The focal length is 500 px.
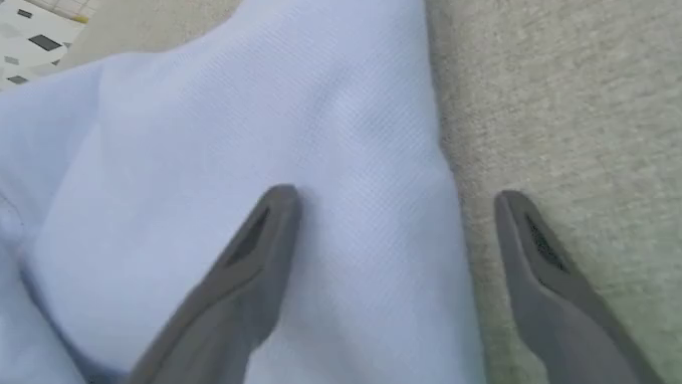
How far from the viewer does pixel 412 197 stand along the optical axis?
0.10m

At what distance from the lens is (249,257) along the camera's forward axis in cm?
8.9

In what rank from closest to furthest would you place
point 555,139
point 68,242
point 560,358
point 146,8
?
1. point 560,358
2. point 555,139
3. point 68,242
4. point 146,8

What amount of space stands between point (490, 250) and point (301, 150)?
0.158ft

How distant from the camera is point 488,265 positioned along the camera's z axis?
4.08 inches

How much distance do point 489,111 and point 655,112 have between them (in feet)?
0.11

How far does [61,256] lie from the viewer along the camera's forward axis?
0.21m

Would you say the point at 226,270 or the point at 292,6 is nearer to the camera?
the point at 226,270

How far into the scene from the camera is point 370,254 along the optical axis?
0.10 metres

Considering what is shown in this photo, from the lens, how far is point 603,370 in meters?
0.07

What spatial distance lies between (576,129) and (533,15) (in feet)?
0.09

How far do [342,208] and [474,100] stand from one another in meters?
0.04

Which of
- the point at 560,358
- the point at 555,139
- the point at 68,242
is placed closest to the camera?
the point at 560,358

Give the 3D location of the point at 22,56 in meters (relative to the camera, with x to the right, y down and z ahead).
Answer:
(-0.909, -0.388, 1.449)

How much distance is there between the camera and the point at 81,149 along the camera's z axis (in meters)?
0.20

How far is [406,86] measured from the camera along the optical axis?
0.11m

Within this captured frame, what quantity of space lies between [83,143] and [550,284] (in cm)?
18.8

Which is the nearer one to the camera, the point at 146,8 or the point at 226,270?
the point at 226,270

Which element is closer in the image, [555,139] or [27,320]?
[555,139]

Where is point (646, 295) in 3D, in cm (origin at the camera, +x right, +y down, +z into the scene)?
(5.1, 1.7, 8.1)

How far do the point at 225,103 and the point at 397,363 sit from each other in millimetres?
79

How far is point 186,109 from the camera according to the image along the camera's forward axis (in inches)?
5.68

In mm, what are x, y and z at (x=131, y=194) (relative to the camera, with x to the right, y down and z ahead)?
(-69, 1, 170)
